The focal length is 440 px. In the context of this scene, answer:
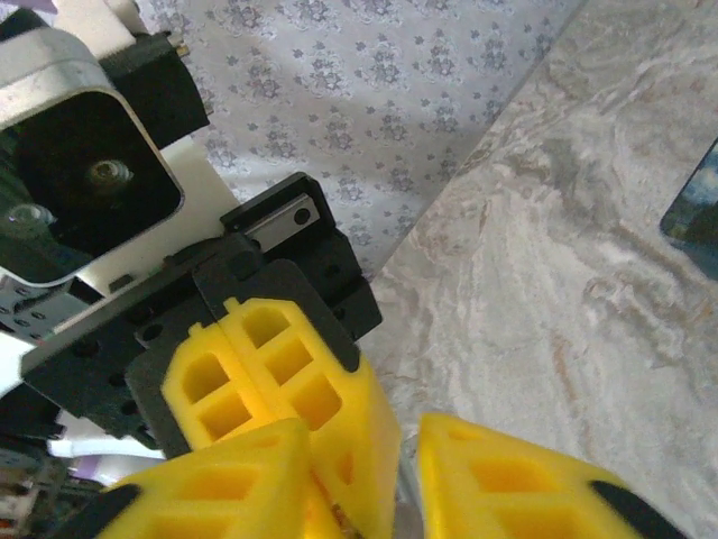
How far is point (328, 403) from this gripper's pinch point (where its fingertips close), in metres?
0.016

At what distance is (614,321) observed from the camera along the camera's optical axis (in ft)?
1.252

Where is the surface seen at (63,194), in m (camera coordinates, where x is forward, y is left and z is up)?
(0.096, 0.066, 0.017)

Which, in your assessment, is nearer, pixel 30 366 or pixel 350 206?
pixel 30 366

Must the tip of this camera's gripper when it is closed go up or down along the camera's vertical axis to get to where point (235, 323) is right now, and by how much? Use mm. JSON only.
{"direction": "up", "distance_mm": 21}

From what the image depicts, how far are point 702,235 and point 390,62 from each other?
1.548ft

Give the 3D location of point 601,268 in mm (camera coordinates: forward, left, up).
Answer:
(411, -228, 1)

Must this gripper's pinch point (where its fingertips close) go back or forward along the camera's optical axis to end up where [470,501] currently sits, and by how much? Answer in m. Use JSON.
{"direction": "back", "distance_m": 0.034}

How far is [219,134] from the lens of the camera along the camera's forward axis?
1.993 feet

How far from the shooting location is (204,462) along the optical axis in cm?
7.1

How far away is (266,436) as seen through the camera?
81 millimetres

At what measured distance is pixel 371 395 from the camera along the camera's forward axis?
0.334 ft

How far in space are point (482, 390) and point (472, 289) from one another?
0.126 metres

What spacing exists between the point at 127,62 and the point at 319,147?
0.582 metres

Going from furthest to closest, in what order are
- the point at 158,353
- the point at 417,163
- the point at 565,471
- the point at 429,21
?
the point at 417,163
the point at 429,21
the point at 158,353
the point at 565,471

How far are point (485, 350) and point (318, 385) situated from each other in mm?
407

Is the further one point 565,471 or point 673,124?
point 673,124

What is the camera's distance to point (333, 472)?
0.093 meters

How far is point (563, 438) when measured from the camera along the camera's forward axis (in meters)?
0.374

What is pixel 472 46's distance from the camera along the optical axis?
0.643m

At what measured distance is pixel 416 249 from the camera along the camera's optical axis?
65.7 centimetres

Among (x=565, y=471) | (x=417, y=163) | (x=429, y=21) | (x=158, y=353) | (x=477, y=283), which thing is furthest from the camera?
(x=417, y=163)

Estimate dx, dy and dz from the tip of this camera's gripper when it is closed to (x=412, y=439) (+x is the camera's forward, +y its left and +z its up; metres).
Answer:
(0.416, -0.059, -0.162)

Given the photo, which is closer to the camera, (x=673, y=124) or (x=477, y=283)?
(x=673, y=124)

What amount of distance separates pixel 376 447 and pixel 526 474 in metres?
0.037

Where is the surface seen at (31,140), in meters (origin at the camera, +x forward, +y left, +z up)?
(0.084, 0.064, 0.025)

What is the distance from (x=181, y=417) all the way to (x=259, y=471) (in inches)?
1.64
